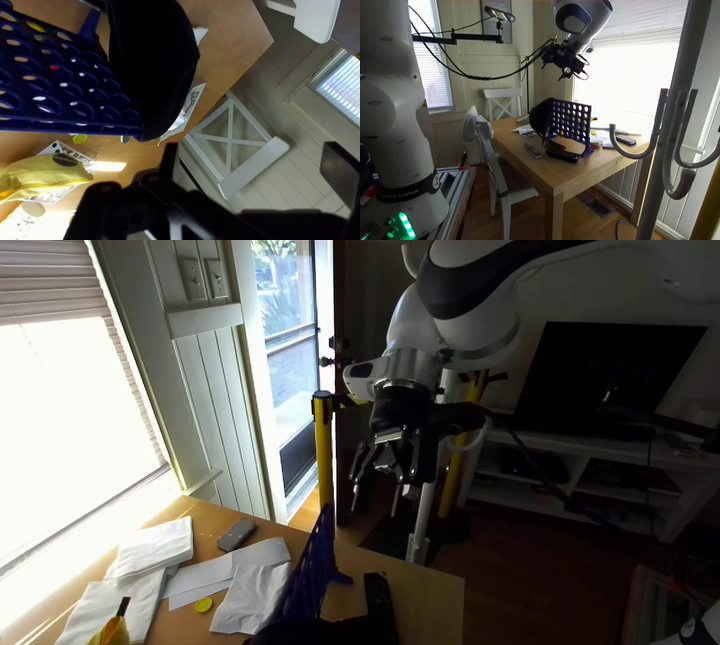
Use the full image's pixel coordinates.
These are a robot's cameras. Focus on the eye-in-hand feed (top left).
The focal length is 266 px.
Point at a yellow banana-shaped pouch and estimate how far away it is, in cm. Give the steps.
Position in the image: (37, 175)
Edges: (29, 157), (38, 196)
Size in the image = √((38 - 29)² + (196 - 157)²) = 40 px
Actual size ≈ 8.5 cm
Depth = focal length · actual size / size in the image = 266 · 8.5 / 40 = 56.5 cm
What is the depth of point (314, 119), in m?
1.418
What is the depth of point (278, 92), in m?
1.515
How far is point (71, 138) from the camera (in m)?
0.608
